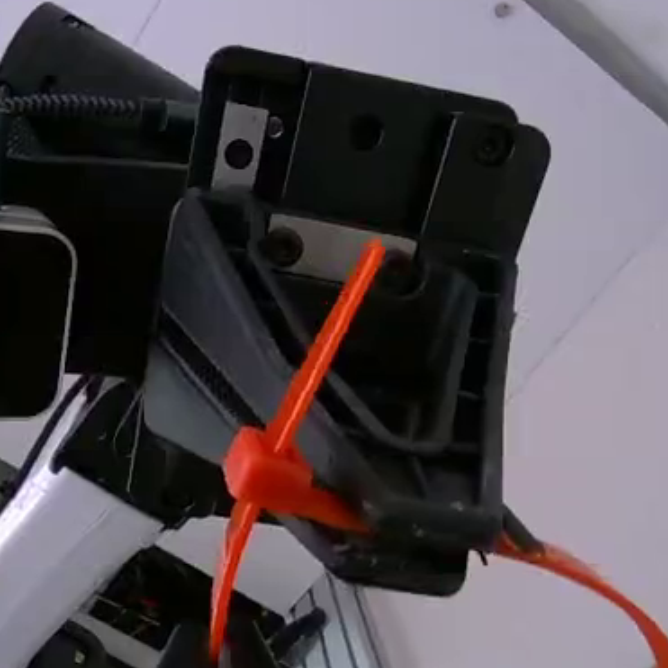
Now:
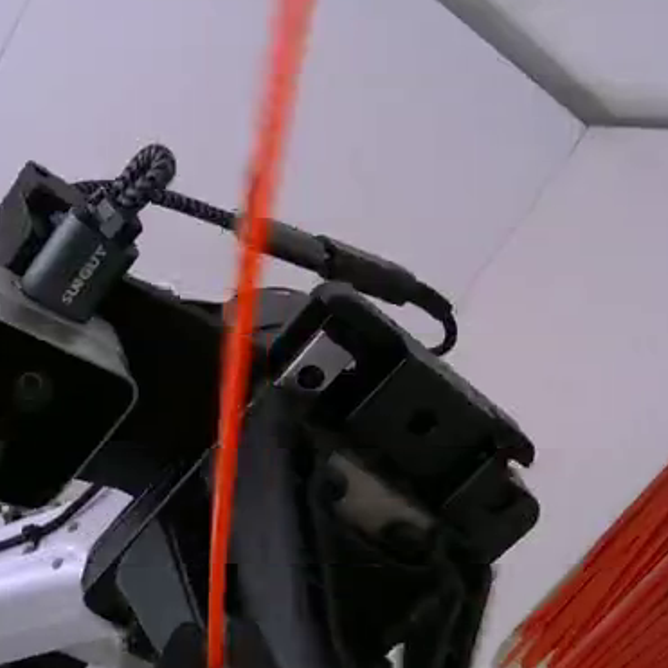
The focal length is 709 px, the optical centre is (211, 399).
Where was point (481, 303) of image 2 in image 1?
[585, 340]
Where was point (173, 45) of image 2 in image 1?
hidden
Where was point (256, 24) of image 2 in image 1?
[369, 52]
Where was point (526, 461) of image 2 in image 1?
moved
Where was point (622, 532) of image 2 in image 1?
out of view
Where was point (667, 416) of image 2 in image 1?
out of view
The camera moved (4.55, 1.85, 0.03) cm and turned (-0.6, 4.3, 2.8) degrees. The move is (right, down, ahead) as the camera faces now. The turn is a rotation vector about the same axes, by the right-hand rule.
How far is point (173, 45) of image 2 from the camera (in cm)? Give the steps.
Same point in image 1: hidden, so can't triangulate
Estimated depth ~ 75.1 cm
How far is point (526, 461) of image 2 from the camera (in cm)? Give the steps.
Same point in image 1: it moved, so can't triangulate
Estimated depth ~ 16.2 cm
